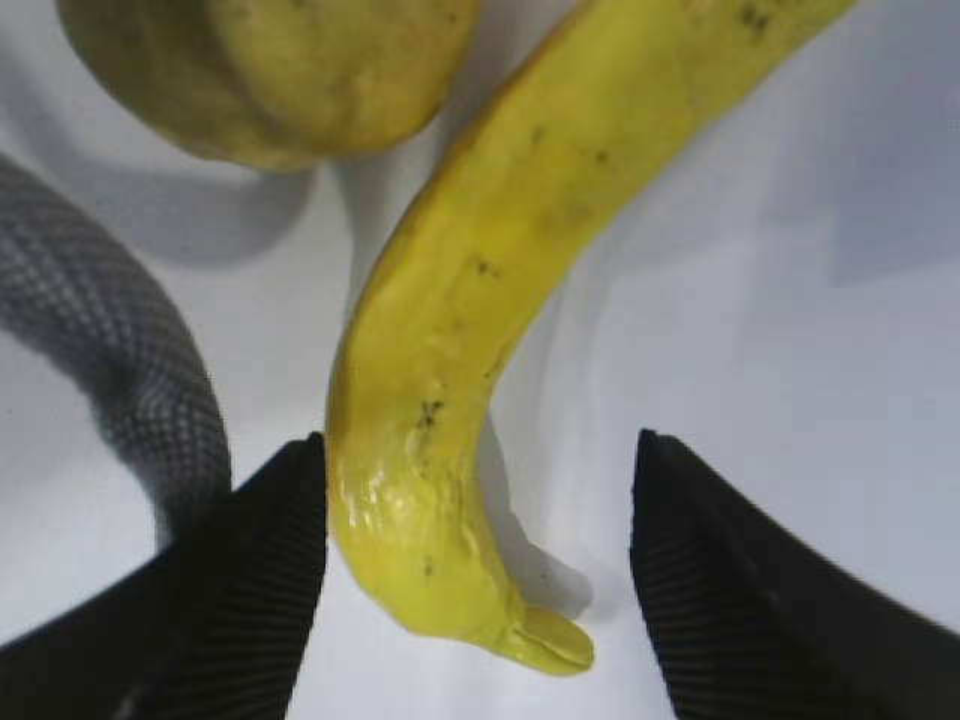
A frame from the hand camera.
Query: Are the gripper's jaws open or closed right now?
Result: The gripper is open, with a clear gap between its two dark fingers.
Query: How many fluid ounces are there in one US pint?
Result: There are 16 US fluid ounces in one US pint.
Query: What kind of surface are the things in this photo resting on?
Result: They are resting on a plain, pale white surface.
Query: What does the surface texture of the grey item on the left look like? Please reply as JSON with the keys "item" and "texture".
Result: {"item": "grey item on the left", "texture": "woven or ribbed mesh"}
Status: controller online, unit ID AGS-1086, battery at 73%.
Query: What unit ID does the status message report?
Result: The status message reports the unit ID AGS-1086.
